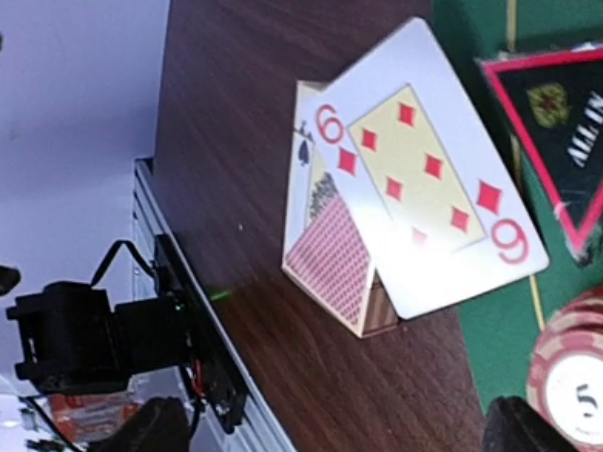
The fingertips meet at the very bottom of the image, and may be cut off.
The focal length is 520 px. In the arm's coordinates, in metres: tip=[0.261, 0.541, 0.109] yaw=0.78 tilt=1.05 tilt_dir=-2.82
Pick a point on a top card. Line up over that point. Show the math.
Top card: at (400, 134)
Where the gripper would land: (536, 347)
Gap right in the image ~ -0.058 m
Gap up in the image ~ 0.058 m
Image right, in the arm's axes = (cos(yaw), sin(yaw)) = (cos(0.78), sin(0.78)) = (0.711, 0.703)
Image up, in the arm's axes = (-sin(yaw), cos(yaw)) = (-0.703, 0.711)
Move = gap right * image right + gap up * image up = -0.058 * (0.711, 0.703) + 0.058 * (-0.703, 0.711) = (-0.082, 0.000) m
Goal = tip + move = (0.261, 0.541) + (-0.082, 0.000) = (0.179, 0.541) m
Length of the move = sqrt((-0.082)**2 + 0.000**2) = 0.082 m
Lined up before moving (within 0.02 m)? 0.082 >= 0.02, so no
